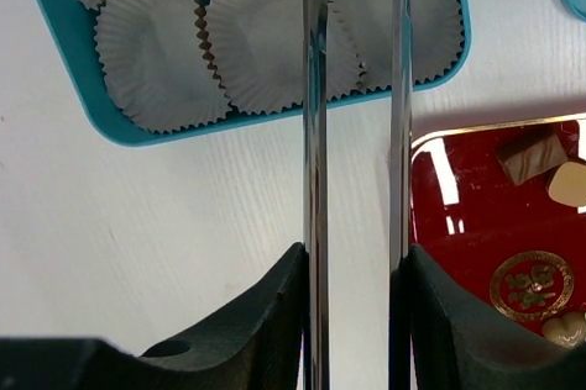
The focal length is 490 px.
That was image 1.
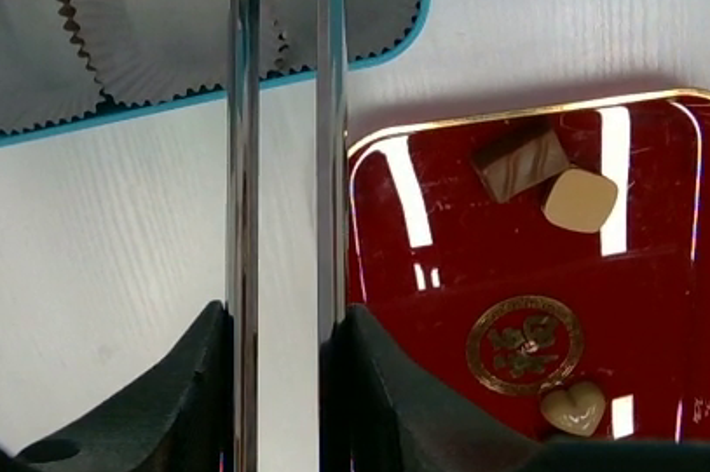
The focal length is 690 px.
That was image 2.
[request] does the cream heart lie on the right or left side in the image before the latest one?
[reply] right
